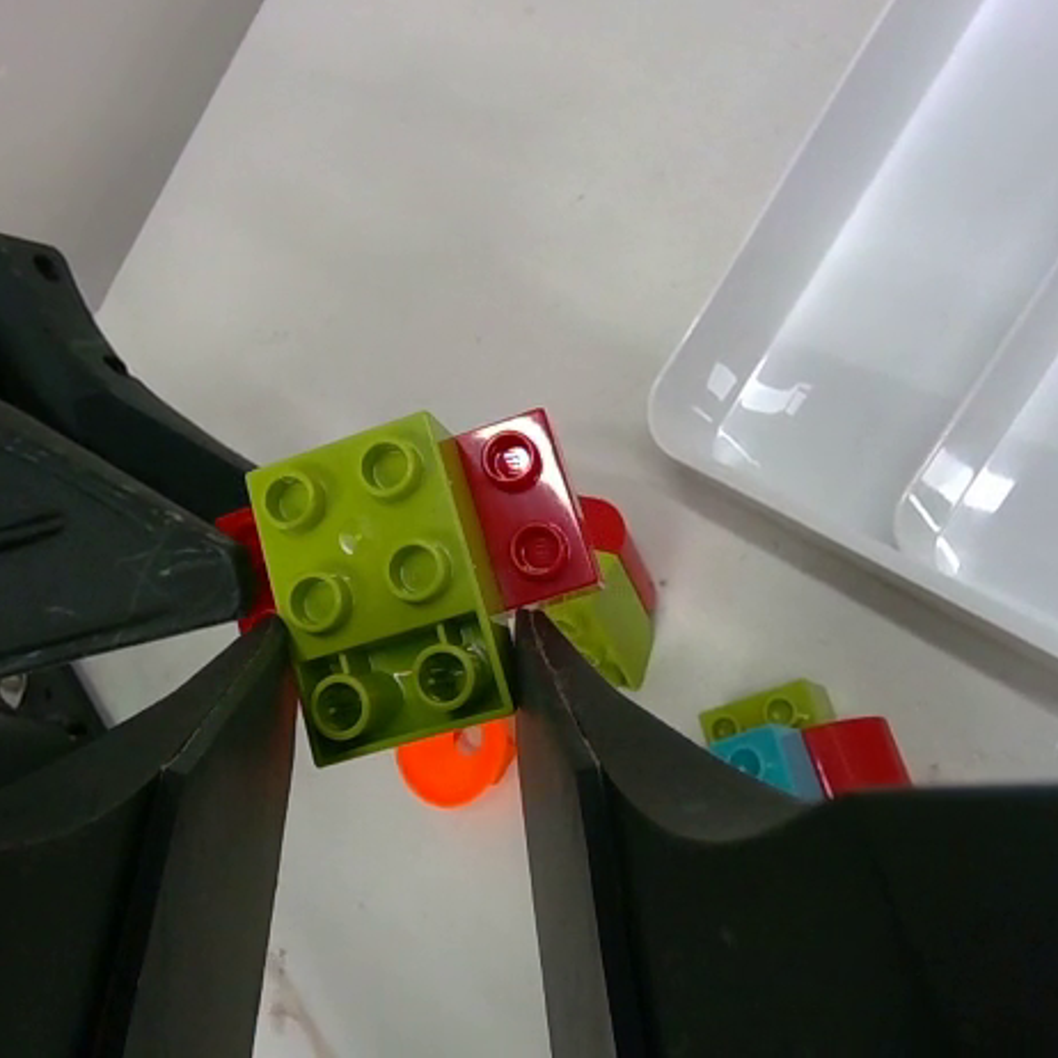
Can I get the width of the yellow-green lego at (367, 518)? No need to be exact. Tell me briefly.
0.03 meters or so.
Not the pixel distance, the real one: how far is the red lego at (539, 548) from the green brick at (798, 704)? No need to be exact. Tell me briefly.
They're about 0.13 meters apart.
